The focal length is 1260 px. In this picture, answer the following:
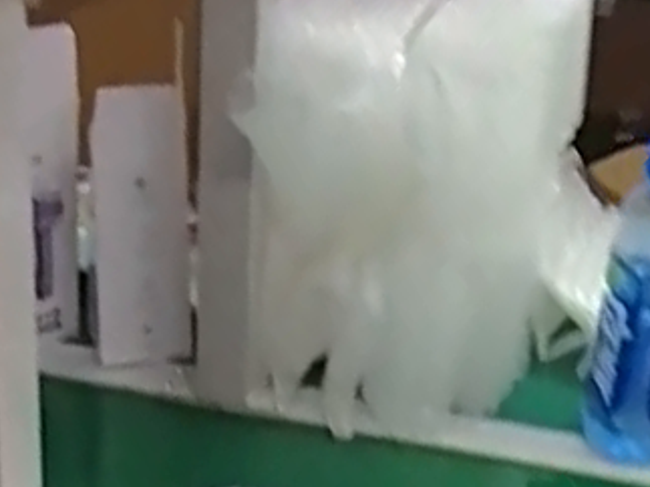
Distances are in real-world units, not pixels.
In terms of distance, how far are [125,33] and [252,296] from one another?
49.9cm

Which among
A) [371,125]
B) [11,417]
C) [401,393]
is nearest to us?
[11,417]

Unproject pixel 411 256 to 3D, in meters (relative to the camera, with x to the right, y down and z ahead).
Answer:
(0.055, 0.008, 0.805)

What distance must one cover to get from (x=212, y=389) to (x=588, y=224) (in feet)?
1.14

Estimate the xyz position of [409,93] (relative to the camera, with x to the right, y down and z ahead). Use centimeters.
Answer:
(5.2, -9.2, 78.2)

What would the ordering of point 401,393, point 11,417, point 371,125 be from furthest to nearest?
point 401,393, point 371,125, point 11,417

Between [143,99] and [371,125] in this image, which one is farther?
[143,99]

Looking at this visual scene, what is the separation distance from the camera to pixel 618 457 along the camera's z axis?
86.7cm

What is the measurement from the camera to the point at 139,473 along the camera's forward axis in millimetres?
922

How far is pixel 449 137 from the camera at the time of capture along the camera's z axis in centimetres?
78.5

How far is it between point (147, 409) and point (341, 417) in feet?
0.49

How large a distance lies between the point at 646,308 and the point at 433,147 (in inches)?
6.92

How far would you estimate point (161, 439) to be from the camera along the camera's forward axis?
91.0 centimetres

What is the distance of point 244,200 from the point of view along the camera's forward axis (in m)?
0.82

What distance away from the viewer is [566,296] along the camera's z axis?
3.022 feet

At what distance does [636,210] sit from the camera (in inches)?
31.89

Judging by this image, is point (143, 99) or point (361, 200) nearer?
point (361, 200)

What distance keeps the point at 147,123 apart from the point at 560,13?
12.60 inches

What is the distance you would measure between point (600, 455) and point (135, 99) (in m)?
0.41

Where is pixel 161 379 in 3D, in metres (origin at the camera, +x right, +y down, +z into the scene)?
(-0.121, 0.101, 0.923)

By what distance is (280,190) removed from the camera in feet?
2.65

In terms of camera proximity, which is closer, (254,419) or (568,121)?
(254,419)

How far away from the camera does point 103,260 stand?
3.080 feet
